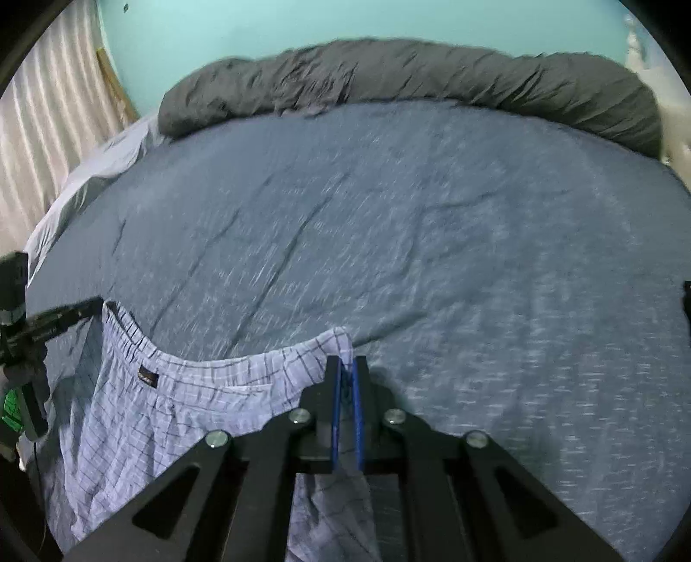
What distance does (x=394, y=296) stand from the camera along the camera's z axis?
191 millimetres

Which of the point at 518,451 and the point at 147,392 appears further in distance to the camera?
the point at 147,392

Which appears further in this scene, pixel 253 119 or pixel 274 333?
pixel 253 119

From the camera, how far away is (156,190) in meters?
0.443

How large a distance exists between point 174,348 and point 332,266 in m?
0.159

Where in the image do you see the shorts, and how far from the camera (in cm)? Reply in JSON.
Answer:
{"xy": [186, 402], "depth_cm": 15.2}

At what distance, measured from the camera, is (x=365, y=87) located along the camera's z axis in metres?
0.494

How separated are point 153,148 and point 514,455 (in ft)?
4.385

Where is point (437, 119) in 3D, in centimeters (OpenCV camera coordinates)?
(17.6, -35.0, 41.2)

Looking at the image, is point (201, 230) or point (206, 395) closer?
point (206, 395)

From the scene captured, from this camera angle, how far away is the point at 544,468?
0.328 ft

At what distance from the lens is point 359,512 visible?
4.05 inches

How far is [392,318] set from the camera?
181mm

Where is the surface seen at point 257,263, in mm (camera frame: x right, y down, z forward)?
(-84, -34, 240)

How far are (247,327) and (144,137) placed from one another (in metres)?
1.154

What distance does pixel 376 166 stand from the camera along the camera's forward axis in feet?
1.038

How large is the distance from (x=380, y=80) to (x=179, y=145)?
66.3 centimetres

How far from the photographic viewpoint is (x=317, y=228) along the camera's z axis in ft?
0.837
